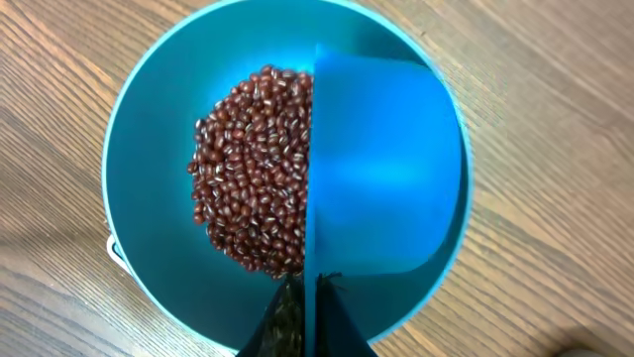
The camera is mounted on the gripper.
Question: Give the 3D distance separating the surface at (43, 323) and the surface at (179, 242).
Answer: About 19.7 centimeters, straight-line.

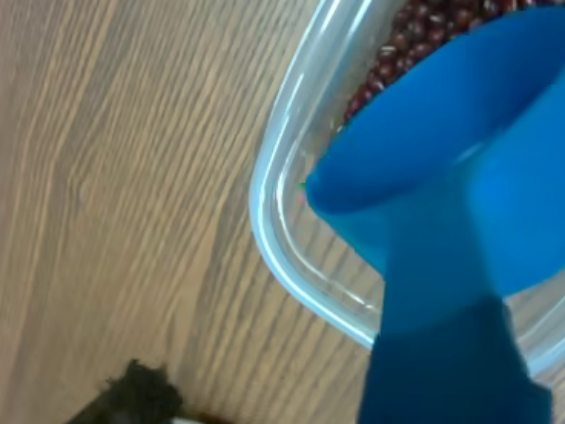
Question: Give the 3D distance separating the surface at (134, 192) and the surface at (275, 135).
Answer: About 14.3 centimeters, straight-line.

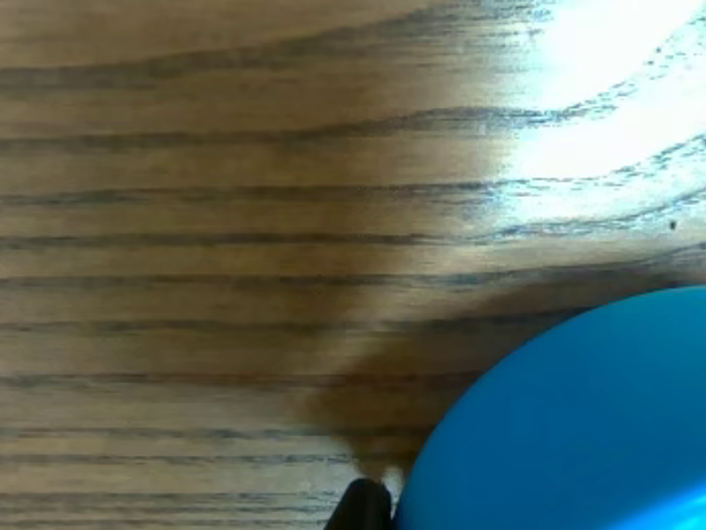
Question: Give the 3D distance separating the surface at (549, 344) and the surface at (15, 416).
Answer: About 8.2 centimeters, straight-line.

